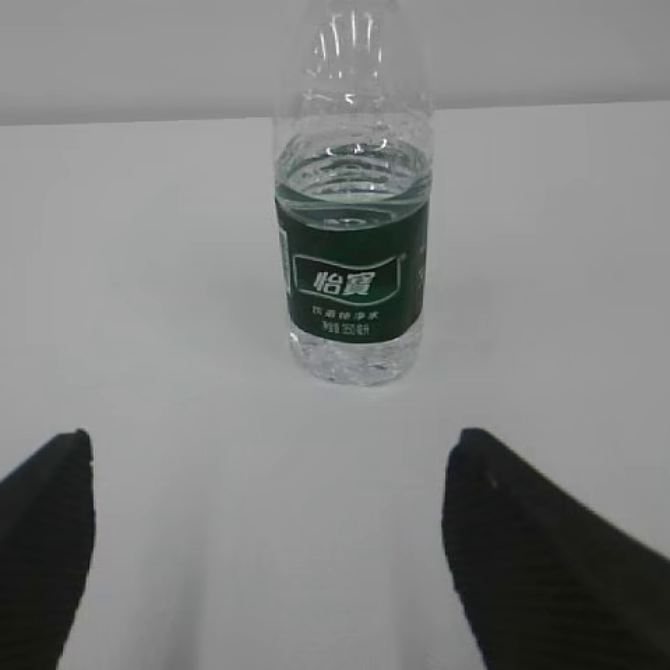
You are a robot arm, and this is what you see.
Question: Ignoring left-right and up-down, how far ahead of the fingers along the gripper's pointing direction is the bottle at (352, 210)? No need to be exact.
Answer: 14 cm

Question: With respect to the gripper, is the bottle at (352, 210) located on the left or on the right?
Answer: Right

